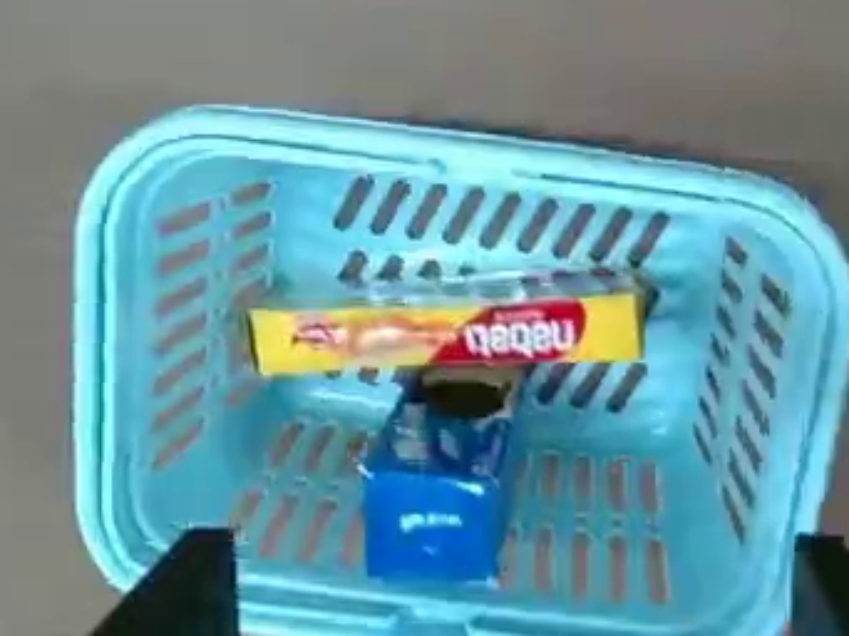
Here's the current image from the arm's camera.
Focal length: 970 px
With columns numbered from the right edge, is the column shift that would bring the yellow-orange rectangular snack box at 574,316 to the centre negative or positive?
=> Positive.
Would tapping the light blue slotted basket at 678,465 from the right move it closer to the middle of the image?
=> Yes.
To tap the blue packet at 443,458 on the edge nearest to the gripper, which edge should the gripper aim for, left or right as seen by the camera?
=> Right.
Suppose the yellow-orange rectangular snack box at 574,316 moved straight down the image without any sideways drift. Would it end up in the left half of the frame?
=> No.
